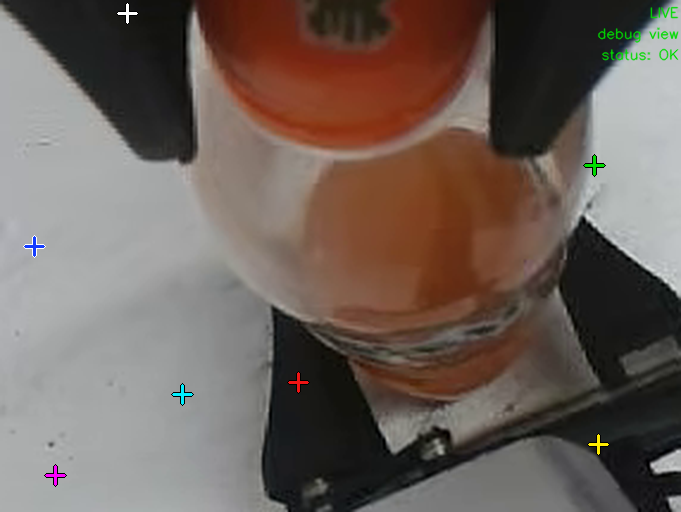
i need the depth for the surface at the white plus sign Roughly 9.2 cm.
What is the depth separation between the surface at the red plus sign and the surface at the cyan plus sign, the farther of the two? Roughly 4.6 cm.
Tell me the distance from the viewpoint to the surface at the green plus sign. Roughly 34.1 cm.
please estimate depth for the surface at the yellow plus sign Roughly 26.2 cm.
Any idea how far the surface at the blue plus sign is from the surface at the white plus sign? Roughly 27.6 cm.
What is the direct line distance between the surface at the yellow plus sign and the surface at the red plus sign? Roughly 7.9 cm.
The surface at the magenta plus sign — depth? Roughly 34.6 cm.
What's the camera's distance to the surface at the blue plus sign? Roughly 35.7 cm.
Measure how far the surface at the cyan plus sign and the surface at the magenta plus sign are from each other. Roughly 4.5 cm.
